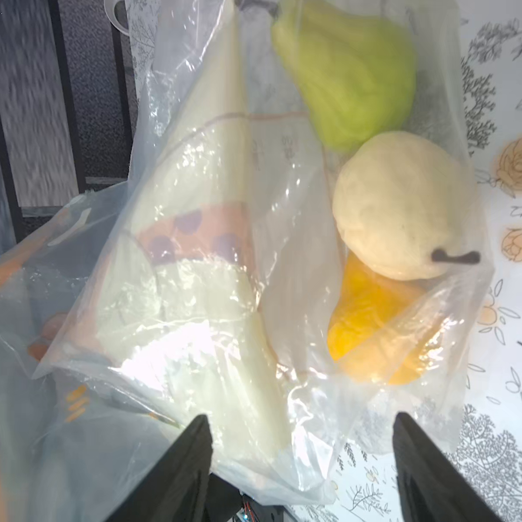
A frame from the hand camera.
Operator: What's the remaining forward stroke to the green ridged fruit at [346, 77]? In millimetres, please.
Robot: Estimated 112 millimetres.
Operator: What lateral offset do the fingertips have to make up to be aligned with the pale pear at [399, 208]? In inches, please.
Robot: 1.8 inches right, approximately.
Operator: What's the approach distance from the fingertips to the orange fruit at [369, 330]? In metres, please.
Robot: The orange fruit at [369, 330]: 0.061 metres.
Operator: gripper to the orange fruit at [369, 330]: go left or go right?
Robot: It's right for the orange fruit at [369, 330].
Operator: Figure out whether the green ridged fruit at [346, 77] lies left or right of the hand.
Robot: Going by the photo, right.
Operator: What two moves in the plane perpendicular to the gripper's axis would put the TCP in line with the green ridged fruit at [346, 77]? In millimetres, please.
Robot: It's 24 millimetres right and 100 millimetres up.
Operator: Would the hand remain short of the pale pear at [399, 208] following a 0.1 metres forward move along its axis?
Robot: no
